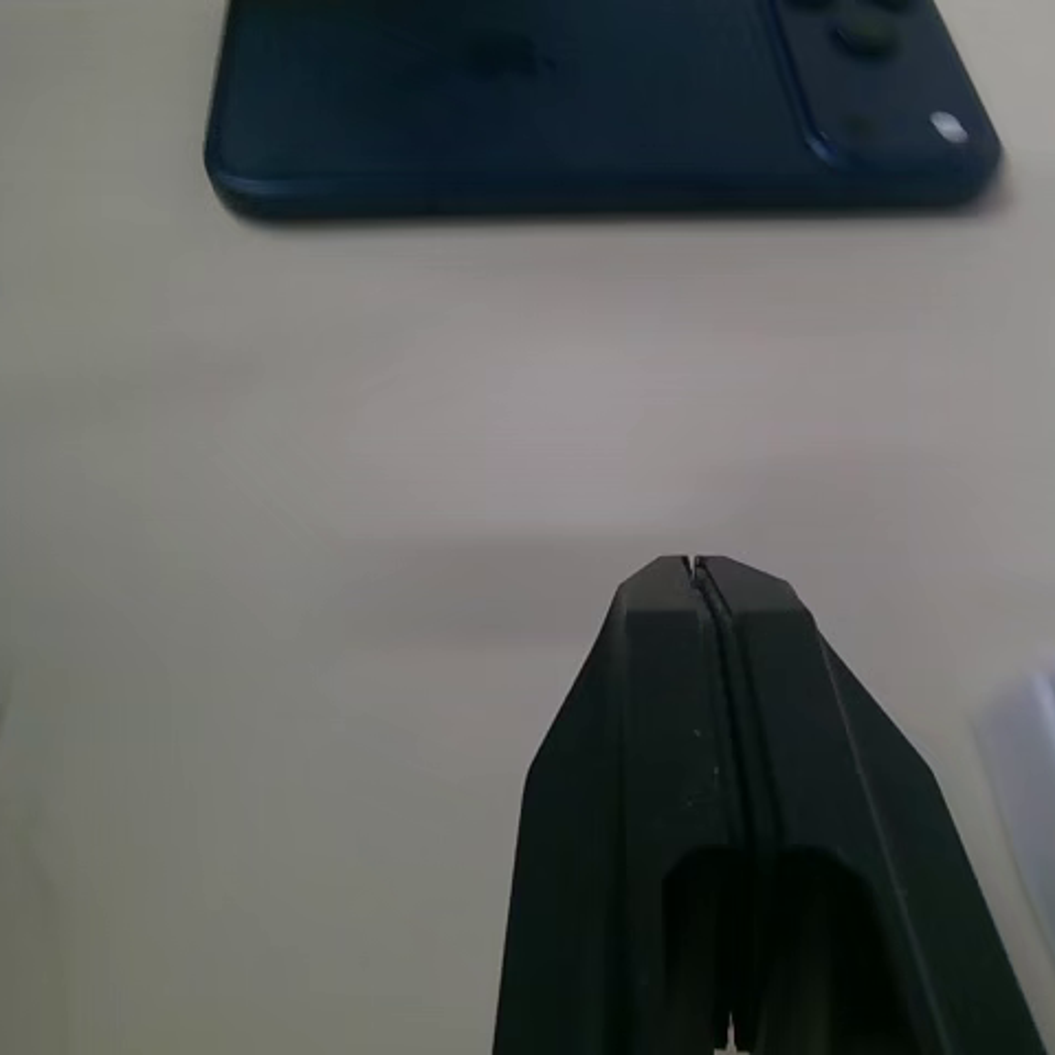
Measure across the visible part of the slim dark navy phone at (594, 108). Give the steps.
True span ≈ 15.8 cm
Endpoints: (212, 108), (983, 108)
Span in pixels = 983 - 212 = 771 px
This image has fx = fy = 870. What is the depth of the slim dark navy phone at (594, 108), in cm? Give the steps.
Depth = focal length * true span / span in pixels = 870 * 15.8 / 771 = 17.8 cm
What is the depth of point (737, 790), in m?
0.06
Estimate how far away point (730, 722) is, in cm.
6.6
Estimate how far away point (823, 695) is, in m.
0.07
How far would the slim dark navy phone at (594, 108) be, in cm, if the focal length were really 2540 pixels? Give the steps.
Depth = focal length * true span / span in pixels = 2540 * 15.8 / 771 = 52.1 cm
